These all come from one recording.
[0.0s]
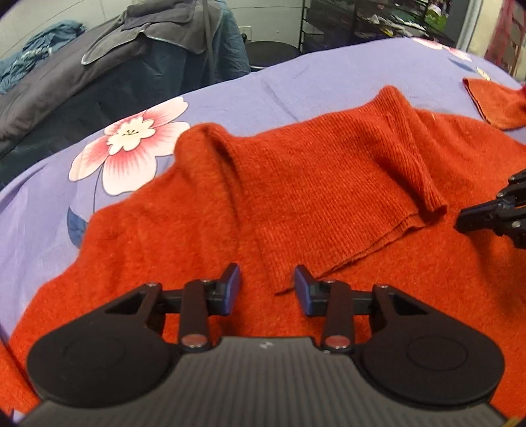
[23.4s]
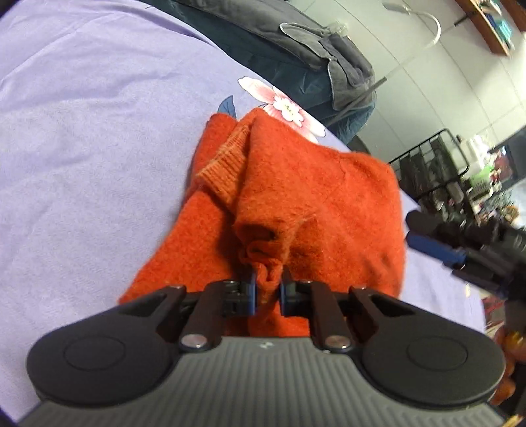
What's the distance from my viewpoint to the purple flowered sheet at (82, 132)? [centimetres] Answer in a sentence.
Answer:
The camera is separated from the purple flowered sheet at (82, 132) by 13.5 centimeters.
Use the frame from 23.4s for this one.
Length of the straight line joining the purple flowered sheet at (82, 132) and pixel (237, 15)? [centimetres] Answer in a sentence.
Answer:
The purple flowered sheet at (82, 132) and pixel (237, 15) sit about 62.2 centimeters from each other.
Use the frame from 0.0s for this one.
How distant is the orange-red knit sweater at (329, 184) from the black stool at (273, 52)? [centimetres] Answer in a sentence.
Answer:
The distance of the black stool at (273, 52) from the orange-red knit sweater at (329, 184) is about 89.7 centimeters.
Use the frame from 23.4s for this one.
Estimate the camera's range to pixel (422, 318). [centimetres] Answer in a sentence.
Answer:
From where the picture was taken, pixel (422, 318) is about 6.5 centimeters away.
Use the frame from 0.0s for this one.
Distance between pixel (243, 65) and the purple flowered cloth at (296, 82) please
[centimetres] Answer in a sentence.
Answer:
In the real scene, pixel (243, 65) and the purple flowered cloth at (296, 82) are separated by 52.4 centimeters, point to point.
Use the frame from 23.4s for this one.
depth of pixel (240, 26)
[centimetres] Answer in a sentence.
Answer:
The estimated depth of pixel (240, 26) from the camera is 52.9 centimeters.
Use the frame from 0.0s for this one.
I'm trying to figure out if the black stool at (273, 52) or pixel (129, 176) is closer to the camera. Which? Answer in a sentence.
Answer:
The black stool at (273, 52) and pixel (129, 176) differ in depth, and the closer of them is pixel (129, 176).
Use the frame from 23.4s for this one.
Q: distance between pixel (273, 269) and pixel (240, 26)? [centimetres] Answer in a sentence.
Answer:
The segment joining pixel (273, 269) and pixel (240, 26) has a length of 67.9 centimeters.
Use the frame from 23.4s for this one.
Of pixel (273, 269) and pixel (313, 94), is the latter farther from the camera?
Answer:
yes
